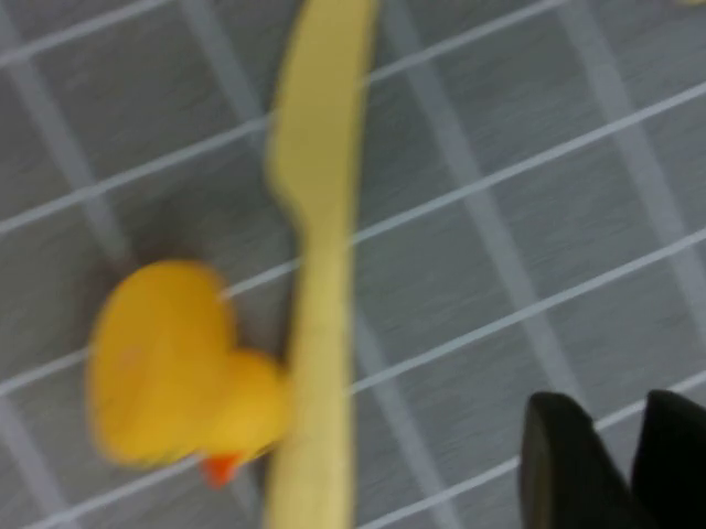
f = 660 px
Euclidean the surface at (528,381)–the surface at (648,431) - 0.093m
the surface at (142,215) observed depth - 0.195m
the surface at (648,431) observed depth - 0.112m
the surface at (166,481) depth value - 0.199m
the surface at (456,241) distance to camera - 0.201m
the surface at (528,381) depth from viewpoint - 0.205m
